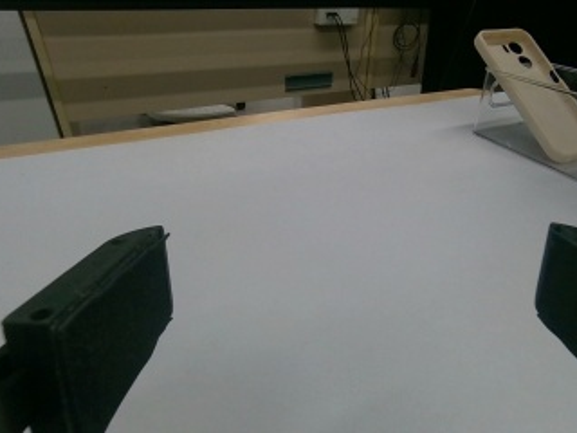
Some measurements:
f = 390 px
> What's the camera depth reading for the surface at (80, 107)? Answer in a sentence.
The camera is 51.7 inches from the surface at (80, 107).
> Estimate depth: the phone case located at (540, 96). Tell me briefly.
15.5 inches from the camera.
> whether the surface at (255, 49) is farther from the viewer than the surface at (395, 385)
yes
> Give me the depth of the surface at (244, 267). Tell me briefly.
Estimated at 9.4 inches.
